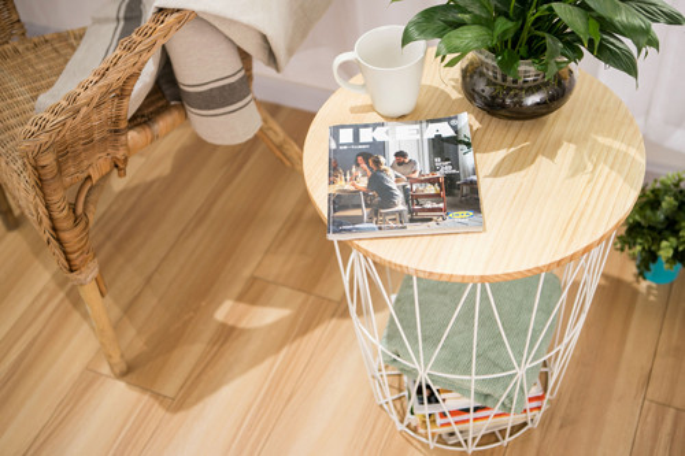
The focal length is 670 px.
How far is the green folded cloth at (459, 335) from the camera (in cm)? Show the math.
Opposite edges: (380, 343), (551, 343)
Actual span: about 27.9 cm
Span in the image = 551 - 380 = 171 px
Depth = focal length * actual span / span in the image = 670 * 27.9 / 171 = 109.3 cm
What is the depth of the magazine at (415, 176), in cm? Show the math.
Opposite edges: (328, 176), (476, 176)
Actual span: about 20.1 cm
Span in the image = 476 - 328 = 148 px
Depth = focal length * actual span / span in the image = 670 * 20.1 / 148 = 91.0 cm
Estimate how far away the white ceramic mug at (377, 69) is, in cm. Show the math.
Opposite edges: (332, 70), (423, 70)
Actual span: about 13.4 cm
Span in the image = 423 - 332 = 91 px
Depth = focal length * actual span / span in the image = 670 * 13.4 / 91 = 98.7 cm
